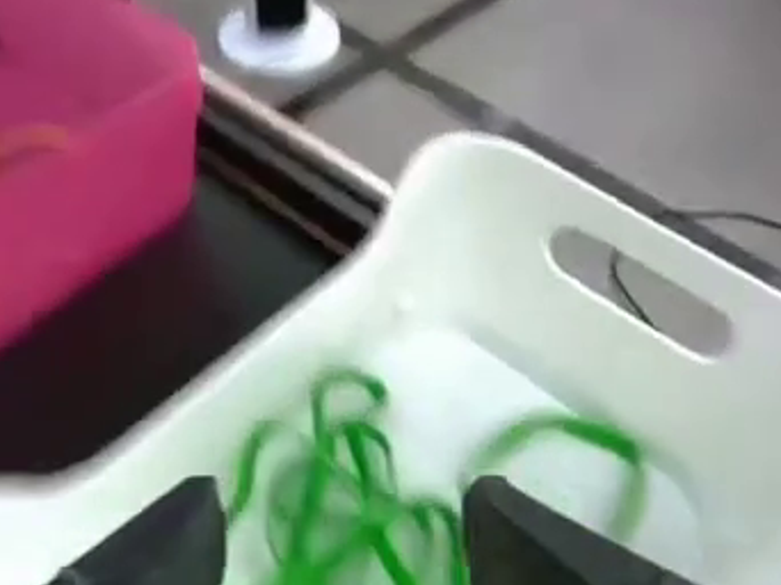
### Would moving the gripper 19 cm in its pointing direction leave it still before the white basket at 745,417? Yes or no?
no

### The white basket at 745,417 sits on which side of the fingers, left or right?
right

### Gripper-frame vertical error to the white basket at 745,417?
2.3 cm down

